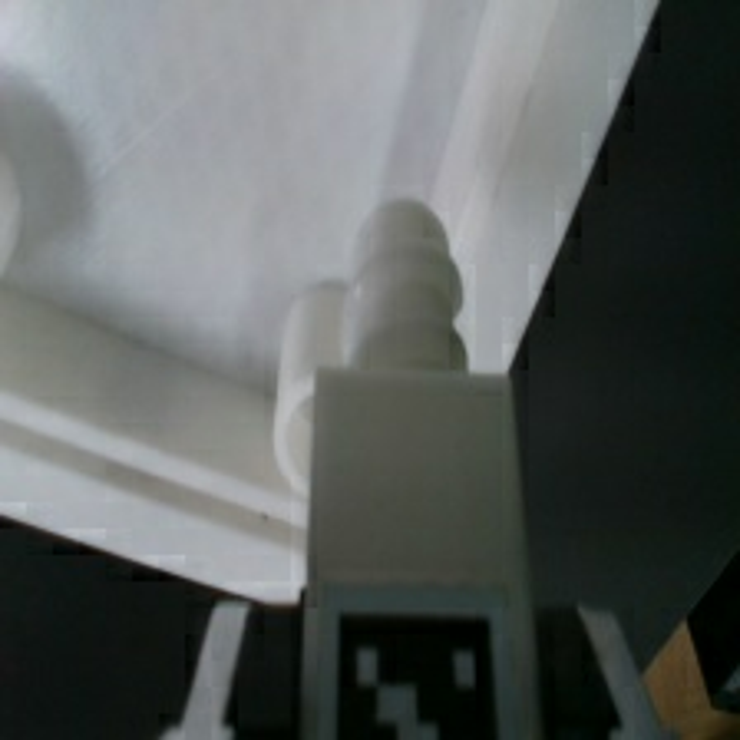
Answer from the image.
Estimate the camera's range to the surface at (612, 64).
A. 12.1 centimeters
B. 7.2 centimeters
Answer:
A
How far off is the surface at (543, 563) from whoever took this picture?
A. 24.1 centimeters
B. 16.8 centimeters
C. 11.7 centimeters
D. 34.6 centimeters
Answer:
A
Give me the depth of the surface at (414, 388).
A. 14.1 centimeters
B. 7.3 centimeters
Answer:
B
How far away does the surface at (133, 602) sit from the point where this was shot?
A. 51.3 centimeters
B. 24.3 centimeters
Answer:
B
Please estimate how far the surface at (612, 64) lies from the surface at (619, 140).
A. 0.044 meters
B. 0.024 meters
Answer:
A
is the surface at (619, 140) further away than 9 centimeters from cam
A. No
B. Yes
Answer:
B
